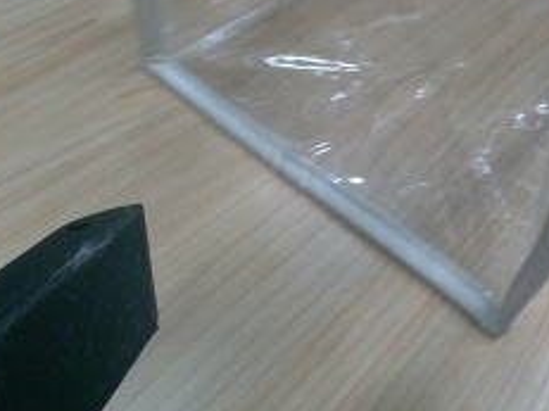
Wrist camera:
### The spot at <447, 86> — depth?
The distance between the lens and the spot at <447, 86> is 25.1 cm.

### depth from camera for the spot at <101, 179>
The camera is separated from the spot at <101, 179> by 22.9 cm.

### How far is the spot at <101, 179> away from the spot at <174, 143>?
The straight-line distance between the spot at <101, 179> and the spot at <174, 143> is 3.4 cm.

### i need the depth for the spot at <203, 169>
Along the camera's viewing axis, the spot at <203, 169> is 22.9 cm out.

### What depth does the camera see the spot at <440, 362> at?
The spot at <440, 362> is at a depth of 17.3 cm.

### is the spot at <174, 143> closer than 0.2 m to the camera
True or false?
False.

